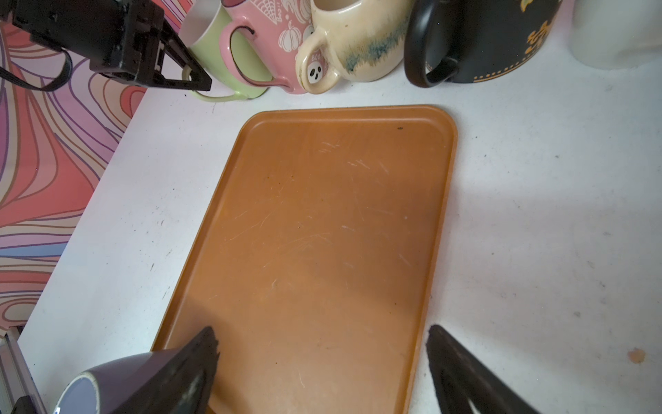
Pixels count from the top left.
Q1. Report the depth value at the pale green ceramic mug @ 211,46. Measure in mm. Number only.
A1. 257

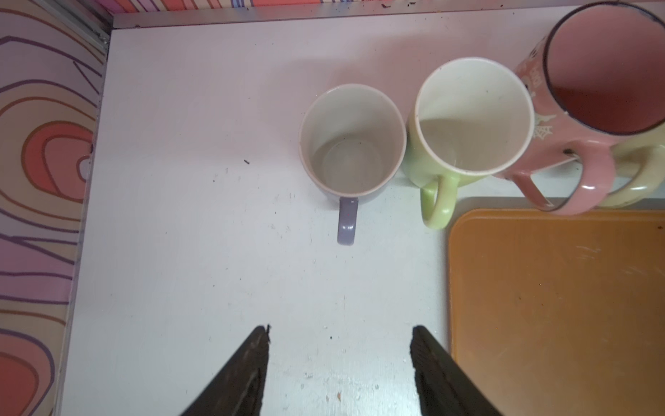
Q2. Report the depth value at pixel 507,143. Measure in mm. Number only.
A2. 176

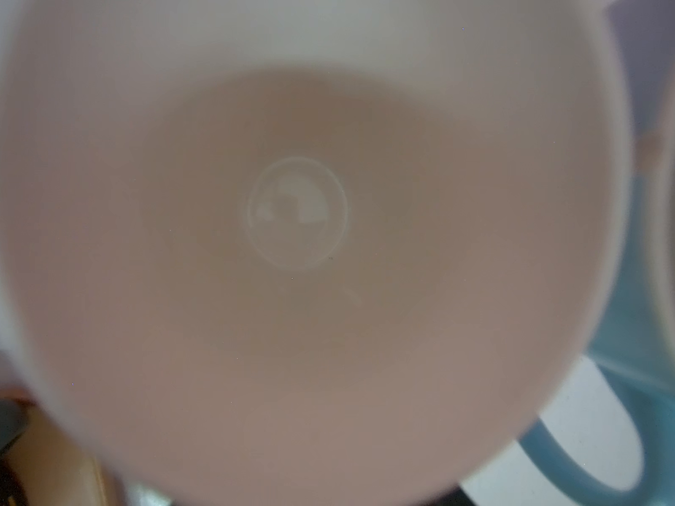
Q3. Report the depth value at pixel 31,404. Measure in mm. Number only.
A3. 116

